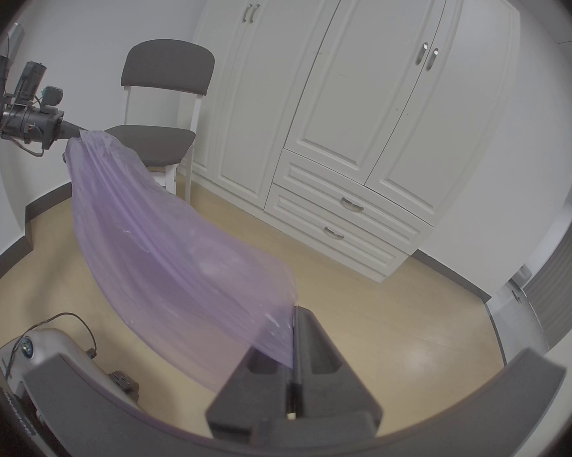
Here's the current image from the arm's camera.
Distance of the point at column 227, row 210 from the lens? About 980 mm.
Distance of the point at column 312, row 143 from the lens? About 680 mm.
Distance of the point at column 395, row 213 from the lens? About 670 mm.
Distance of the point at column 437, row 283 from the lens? About 1085 mm.
